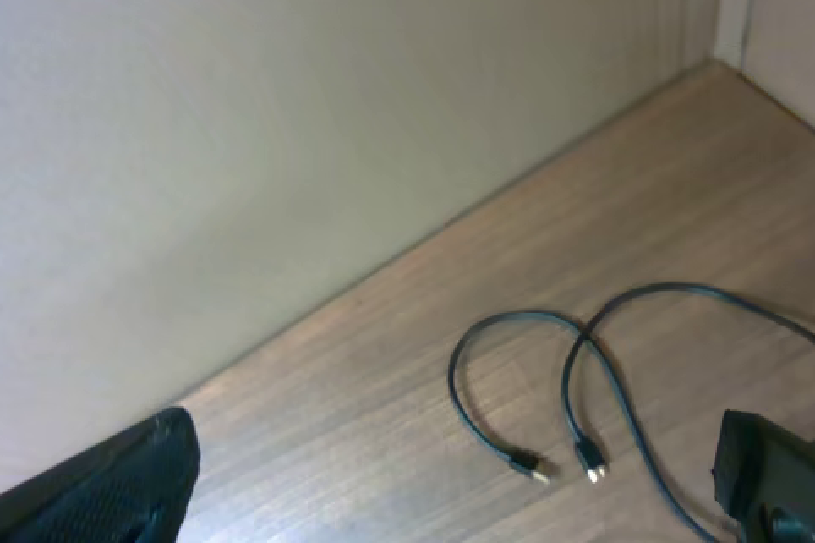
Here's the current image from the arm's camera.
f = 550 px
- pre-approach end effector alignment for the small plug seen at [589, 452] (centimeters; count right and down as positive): (8.7, 22.8)
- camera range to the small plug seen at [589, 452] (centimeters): 38.7
